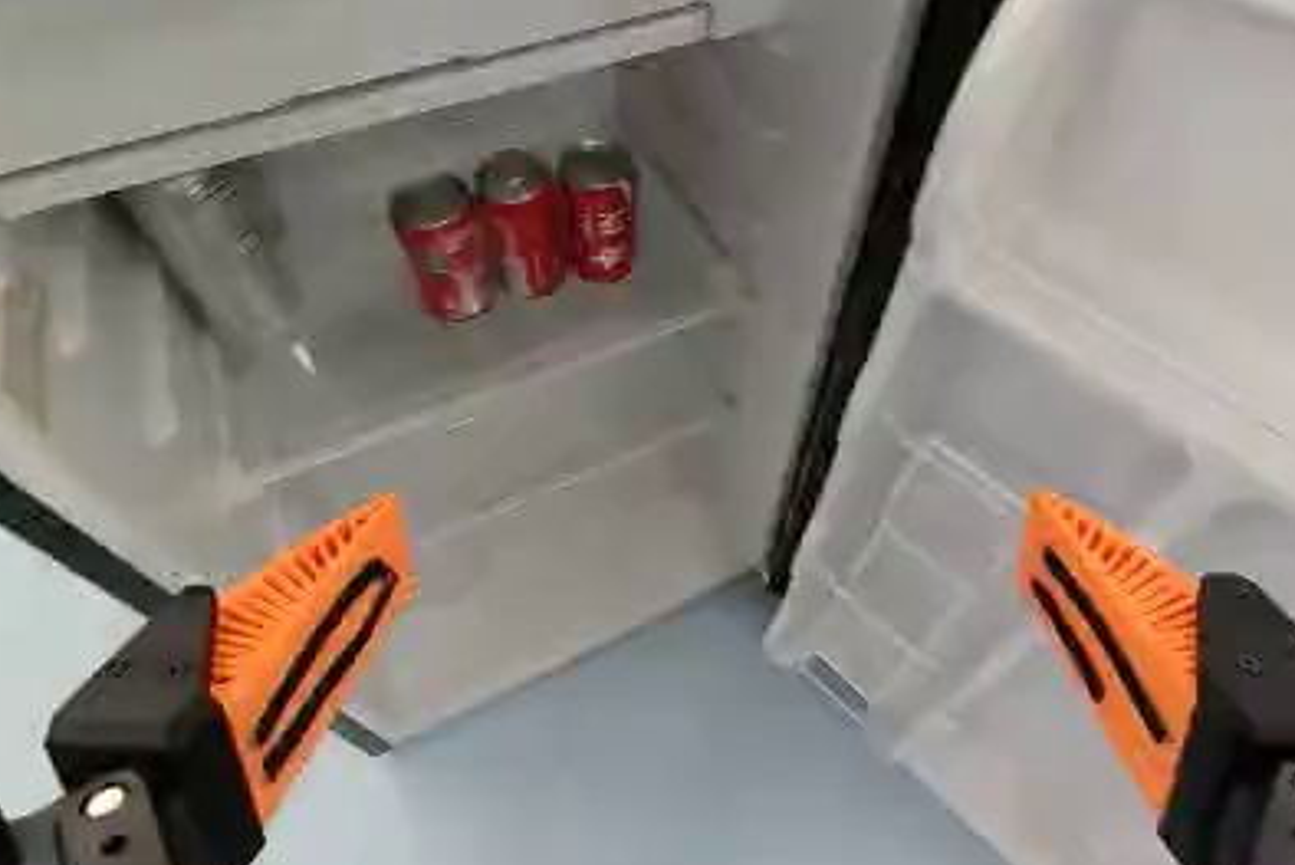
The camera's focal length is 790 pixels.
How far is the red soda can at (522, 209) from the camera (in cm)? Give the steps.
Real size ≈ 11.2 cm
Opposite edges: (504, 154), (551, 294)
Size in pixels = √((551 − 504)² + (294 − 154)²) = 148 px
Depth = focal length × real size / size in pixels = 790 × 11.2 / 148 = 59.8 cm
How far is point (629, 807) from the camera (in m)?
0.75
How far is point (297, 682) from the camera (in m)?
0.14
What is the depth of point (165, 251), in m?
0.50
